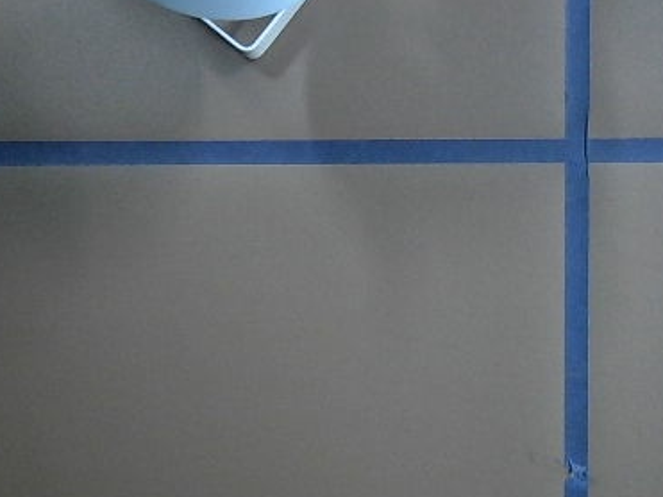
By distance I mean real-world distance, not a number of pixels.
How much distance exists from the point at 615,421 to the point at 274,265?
0.509ft

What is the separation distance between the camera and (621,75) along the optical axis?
1.096 ft

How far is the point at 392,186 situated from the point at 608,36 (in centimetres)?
10.7

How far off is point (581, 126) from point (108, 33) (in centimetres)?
19.6

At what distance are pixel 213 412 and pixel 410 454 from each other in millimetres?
83

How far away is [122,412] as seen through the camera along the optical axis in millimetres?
350

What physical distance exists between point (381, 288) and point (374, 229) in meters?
0.02

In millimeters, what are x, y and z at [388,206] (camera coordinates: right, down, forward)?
(24, -17, 342)

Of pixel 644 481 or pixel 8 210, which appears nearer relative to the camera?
pixel 644 481

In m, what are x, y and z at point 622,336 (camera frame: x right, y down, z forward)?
(0.120, 0.036, 0.333)

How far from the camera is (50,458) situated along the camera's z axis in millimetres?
352

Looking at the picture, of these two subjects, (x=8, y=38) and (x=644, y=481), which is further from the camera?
(x=8, y=38)

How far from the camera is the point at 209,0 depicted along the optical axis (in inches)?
9.58

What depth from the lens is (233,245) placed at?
0.35 meters

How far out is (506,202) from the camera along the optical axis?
1.108 feet

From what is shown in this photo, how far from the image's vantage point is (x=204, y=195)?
1.141ft

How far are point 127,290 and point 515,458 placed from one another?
0.17 metres

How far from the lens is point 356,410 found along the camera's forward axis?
34.2cm

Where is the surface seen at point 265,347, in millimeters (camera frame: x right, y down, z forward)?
(-27, 41, 345)

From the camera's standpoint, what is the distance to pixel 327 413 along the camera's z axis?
0.34 metres
